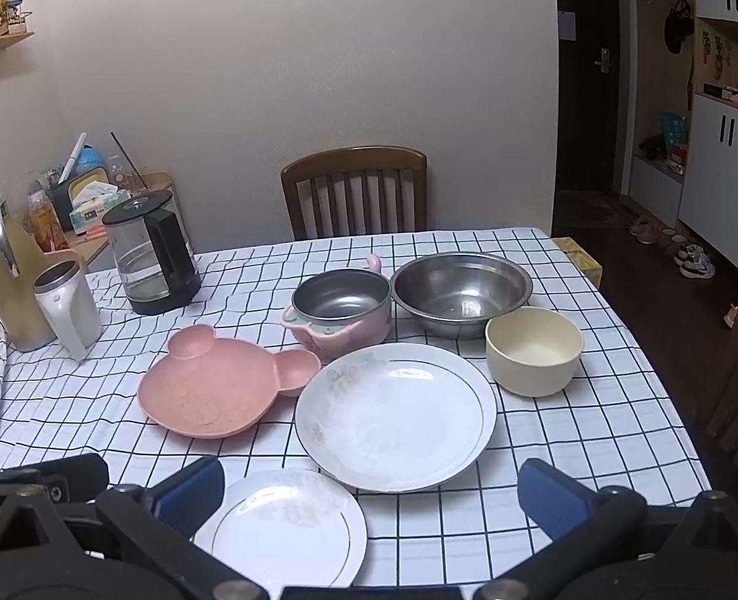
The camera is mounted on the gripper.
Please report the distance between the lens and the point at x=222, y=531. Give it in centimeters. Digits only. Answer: 36.3
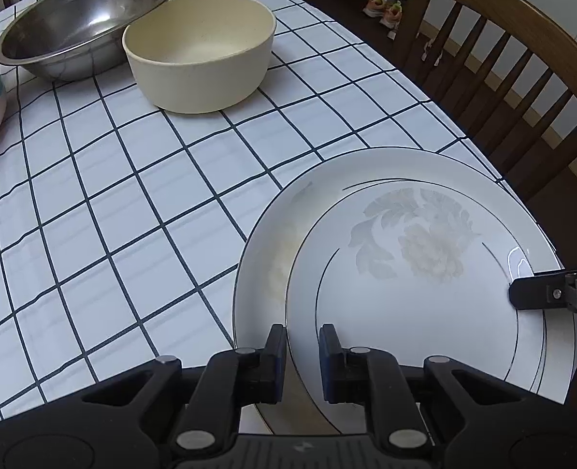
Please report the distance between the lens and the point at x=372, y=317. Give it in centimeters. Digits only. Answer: 17.6
